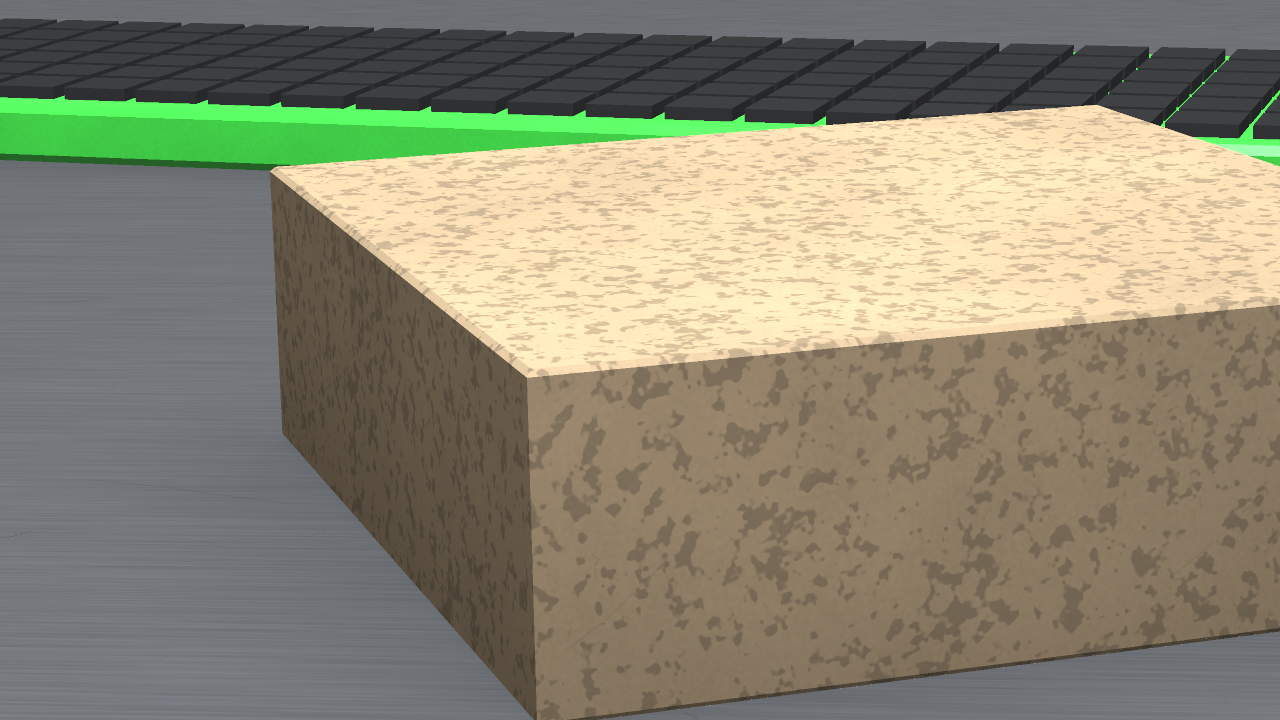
(1) Which is the more faraway one, the spot at pixel (1022, 677) or the keyboard seen at (554, 89)?
(A) the spot at pixel (1022, 677) (B) the keyboard seen at (554, 89)
Solution: B
(2) Can you estimate how far the spot at pixel (842, 457) is from the keyboard seen at (554, 89)?
(A) 15 inches (B) 7 inches (C) 4 inches
Solution: A
(3) The spot at pixel (402, 201) is how far from the camera?
(A) 20 inches (B) 40 inches
Solution: A
(4) What distance separates the spot at pixel (408, 198) from the camera?
(A) 9 inches (B) 43 inches (C) 20 inches (D) 4 inches
Solution: C
(5) The spot at pixel (805, 70) is how far from the camera?
(A) 62 inches (B) 32 inches
Solution: B
(6) how far away is the spot at pixel (179, 64) from the camera in this shot
(A) 33 inches (B) 22 inches (C) 50 inches
Solution: A
(7) Is the spot at pixel (842, 457) located more distant from the camera compared to the spot at pixel (276, 28)?
(A) Yes (B) No
Solution: B
(8) Estimate the distance that separates the spot at pixel (1022, 677) and the spot at pixel (402, 201).
(A) 2 inches (B) 5 inches (C) 8 inches (D) 4 inches
Solution: B
